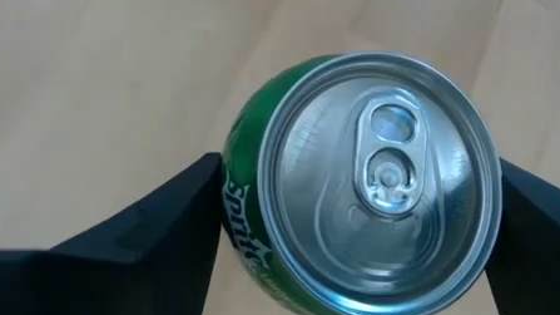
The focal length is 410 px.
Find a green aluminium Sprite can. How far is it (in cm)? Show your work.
Pixel: (361, 191)
Edges: (223, 186), (500, 186)
Apparent span = 500 - 223 = 277 px
Real span: about 5.7 cm
Depth = focal length * real span / apparent span = 410 * 5.7 / 277 = 8.4 cm
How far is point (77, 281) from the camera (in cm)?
4.5
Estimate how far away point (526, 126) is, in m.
0.279
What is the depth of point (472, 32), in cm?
28.6
